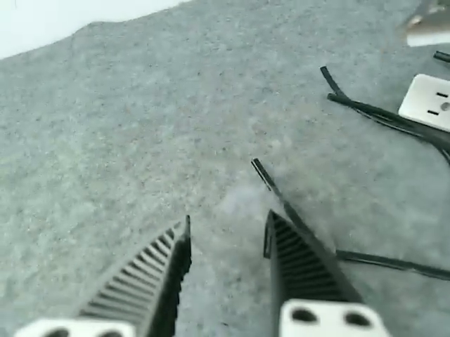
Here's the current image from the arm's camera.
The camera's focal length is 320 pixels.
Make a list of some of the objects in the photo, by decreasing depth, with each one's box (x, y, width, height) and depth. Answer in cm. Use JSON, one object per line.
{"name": "black wire", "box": [433, 51, 17, 12], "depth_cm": 24.1}
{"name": "black wire", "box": [321, 66, 129, 100], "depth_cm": 22.8}
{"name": "white electrical outlet", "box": [399, 74, 51, 58], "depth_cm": 21.0}
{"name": "black wire", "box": [251, 158, 63, 78], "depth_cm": 20.6}
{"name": "black wire", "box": [336, 250, 114, 31], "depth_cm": 18.3}

